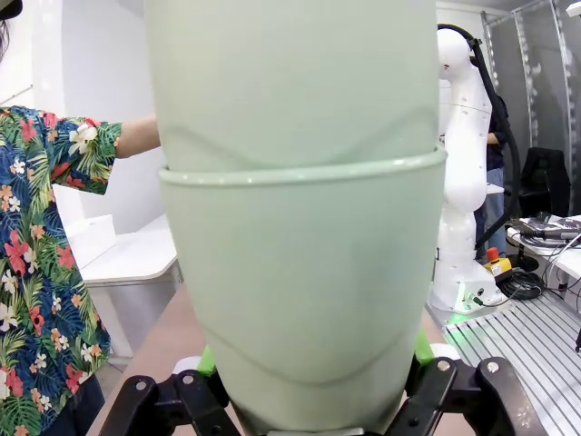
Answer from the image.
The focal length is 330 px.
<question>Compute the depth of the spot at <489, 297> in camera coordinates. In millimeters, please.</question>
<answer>786 mm</answer>
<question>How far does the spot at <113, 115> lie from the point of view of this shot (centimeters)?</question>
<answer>208.0 cm</answer>
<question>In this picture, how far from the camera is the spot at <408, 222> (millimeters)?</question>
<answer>67 mm</answer>
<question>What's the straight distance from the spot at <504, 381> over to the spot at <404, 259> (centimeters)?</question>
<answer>5.6 cm</answer>
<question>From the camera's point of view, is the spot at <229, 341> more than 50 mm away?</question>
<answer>Yes</answer>
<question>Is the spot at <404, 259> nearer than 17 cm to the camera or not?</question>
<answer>Yes</answer>
